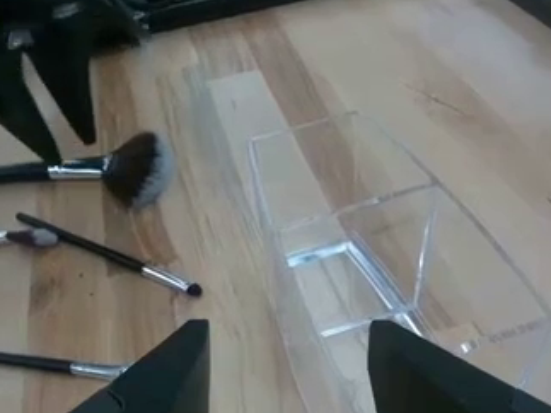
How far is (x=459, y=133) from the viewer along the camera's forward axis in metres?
0.36

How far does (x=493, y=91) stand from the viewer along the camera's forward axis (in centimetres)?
39.1

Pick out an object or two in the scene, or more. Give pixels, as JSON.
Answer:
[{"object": "transparent rectangular holder", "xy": [372, 258]}]

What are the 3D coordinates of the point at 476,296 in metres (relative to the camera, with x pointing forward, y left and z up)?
(0.265, -0.094, -0.043)

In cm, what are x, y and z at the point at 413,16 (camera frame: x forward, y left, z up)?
(48.2, -11.5, 15.9)

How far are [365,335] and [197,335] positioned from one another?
17.2cm

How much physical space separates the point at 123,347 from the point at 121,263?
5.4 cm

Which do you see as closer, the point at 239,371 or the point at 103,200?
the point at 239,371

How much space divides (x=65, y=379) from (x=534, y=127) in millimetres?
309

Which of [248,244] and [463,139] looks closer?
[248,244]

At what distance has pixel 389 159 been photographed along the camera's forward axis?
34.6cm

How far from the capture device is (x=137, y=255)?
0.30 m

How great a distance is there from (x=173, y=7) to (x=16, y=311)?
0.32 metres

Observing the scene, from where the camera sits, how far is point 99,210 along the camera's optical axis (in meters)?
0.33

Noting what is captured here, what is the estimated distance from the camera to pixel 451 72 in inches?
16.22

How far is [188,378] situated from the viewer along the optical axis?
0.08 meters

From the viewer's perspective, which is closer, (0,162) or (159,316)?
(159,316)

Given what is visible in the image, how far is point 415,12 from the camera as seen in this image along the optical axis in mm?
487
